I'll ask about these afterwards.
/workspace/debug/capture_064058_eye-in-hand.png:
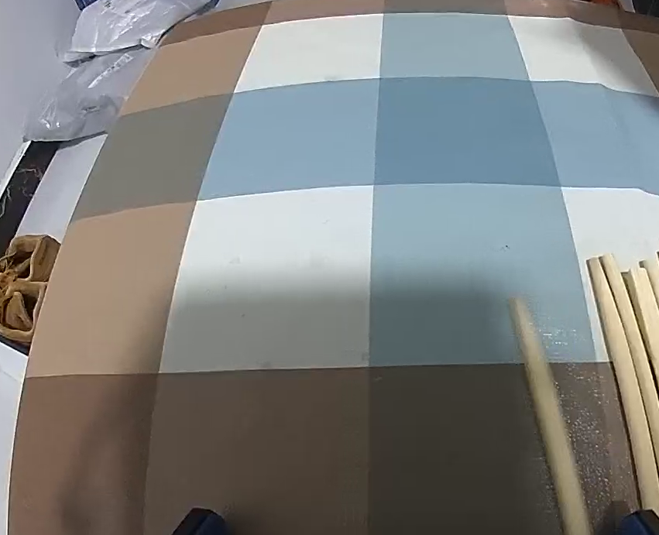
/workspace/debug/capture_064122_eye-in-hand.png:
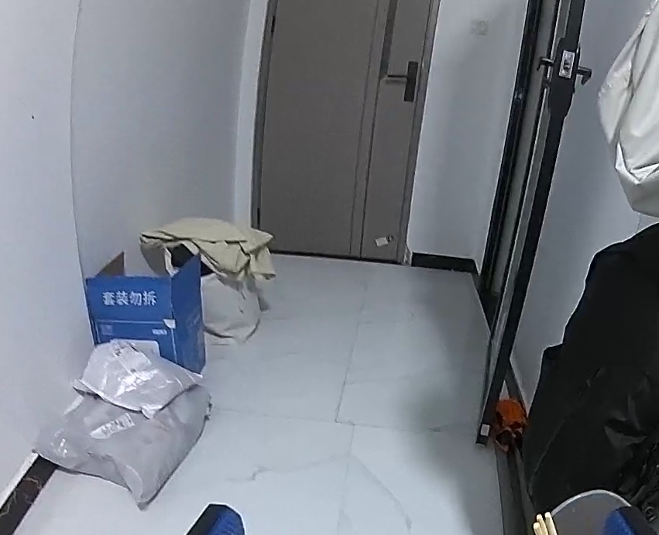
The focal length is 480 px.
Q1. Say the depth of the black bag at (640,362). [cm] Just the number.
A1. 42.5

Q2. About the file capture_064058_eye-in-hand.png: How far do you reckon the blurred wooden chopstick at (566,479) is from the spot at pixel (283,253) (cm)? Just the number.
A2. 10.0

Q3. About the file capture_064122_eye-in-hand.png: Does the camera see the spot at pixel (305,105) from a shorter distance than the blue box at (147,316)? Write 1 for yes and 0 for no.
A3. 0

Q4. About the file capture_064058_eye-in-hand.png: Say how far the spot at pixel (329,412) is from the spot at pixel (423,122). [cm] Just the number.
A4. 10.6

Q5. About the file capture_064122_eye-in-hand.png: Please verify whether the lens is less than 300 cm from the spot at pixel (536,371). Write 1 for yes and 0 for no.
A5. 1

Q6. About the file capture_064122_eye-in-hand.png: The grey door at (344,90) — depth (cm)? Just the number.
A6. 224.0

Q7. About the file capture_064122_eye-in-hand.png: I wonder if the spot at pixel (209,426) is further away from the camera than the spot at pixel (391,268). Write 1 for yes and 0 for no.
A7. 0

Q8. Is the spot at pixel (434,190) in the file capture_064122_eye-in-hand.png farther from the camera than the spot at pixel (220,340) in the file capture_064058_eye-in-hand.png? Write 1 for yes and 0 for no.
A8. 1

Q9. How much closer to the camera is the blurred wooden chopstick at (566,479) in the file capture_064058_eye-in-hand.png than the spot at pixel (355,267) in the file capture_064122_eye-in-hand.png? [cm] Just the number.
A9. 227.2

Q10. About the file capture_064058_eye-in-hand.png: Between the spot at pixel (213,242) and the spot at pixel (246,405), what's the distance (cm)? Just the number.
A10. 5.5

